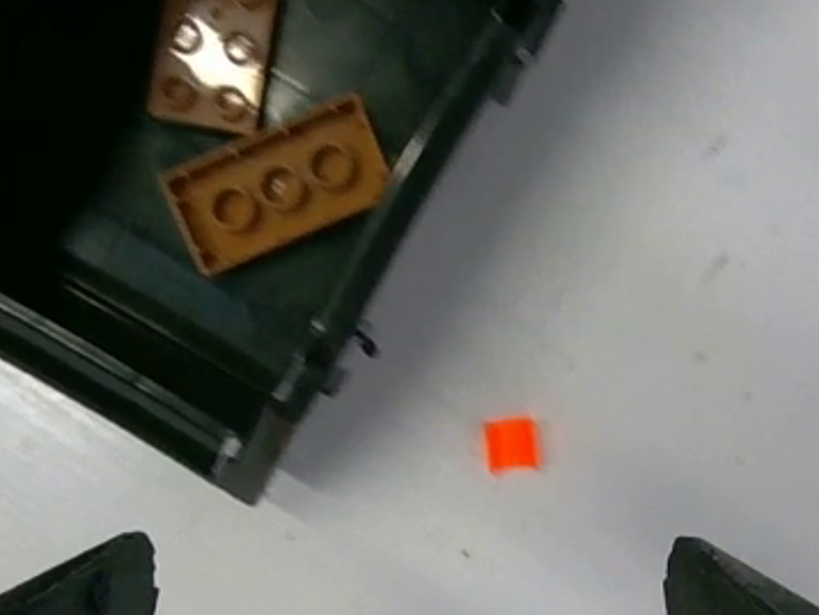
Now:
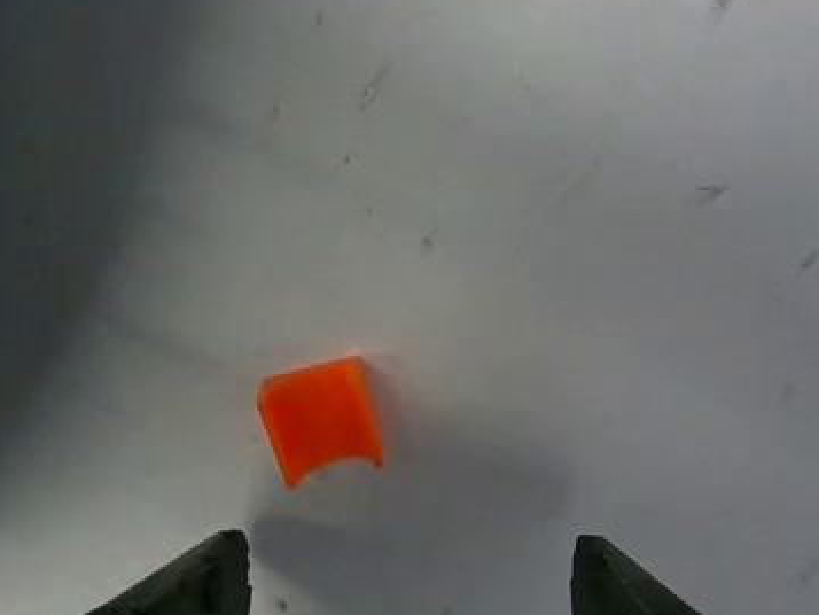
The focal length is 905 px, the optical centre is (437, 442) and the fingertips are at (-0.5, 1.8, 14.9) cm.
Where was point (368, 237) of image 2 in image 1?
[570, 376]
